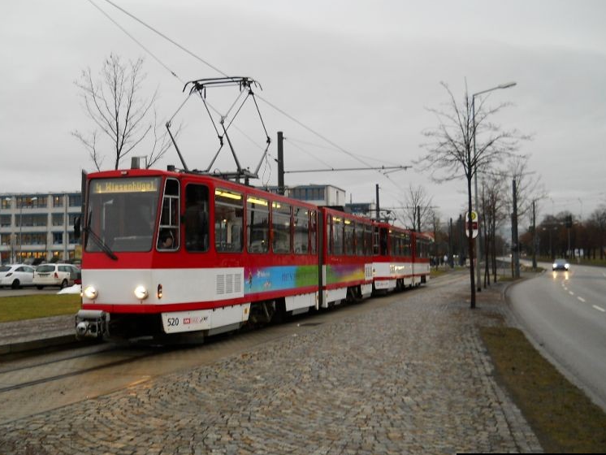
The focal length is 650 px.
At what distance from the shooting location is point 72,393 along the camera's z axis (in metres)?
8.02

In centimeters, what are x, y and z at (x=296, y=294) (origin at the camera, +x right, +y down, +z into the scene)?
(-16, 180, 1731)

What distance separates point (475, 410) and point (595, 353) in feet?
20.3

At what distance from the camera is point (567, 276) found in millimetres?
50538

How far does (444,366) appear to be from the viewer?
9253mm

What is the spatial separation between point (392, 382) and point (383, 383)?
0.12 metres

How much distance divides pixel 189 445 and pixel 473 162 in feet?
57.4

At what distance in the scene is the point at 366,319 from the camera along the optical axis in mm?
16348

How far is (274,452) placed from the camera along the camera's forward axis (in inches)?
209

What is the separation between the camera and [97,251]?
11497mm

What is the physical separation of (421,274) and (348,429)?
32.6 meters

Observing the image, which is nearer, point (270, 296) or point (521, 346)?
point (521, 346)

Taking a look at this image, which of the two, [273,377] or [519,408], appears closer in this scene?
[519,408]

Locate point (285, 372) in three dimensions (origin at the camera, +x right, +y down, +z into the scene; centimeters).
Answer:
(-24, 200, 893)

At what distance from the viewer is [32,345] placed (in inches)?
461

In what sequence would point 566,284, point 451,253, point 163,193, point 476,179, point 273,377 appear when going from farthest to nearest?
point 451,253
point 566,284
point 476,179
point 163,193
point 273,377

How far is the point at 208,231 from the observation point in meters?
12.1

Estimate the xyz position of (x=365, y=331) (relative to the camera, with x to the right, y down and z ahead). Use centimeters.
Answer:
(131, 220, 1361)

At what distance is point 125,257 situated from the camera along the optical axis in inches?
442

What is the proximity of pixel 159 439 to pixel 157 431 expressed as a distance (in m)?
0.26

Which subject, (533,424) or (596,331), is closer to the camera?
(533,424)

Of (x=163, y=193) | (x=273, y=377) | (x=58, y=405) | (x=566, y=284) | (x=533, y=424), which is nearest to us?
(x=533, y=424)

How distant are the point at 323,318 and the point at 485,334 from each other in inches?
254
